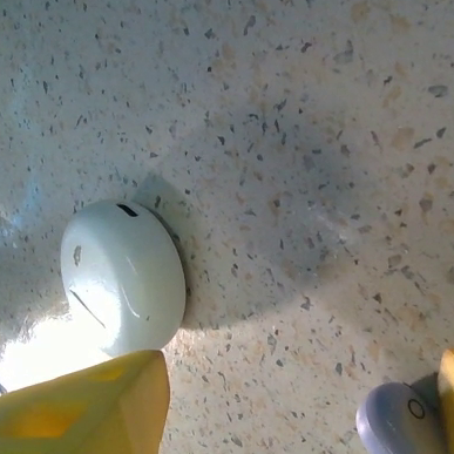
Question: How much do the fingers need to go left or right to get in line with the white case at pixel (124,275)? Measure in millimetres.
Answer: 48 to the left

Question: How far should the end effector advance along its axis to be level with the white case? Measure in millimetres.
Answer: 34

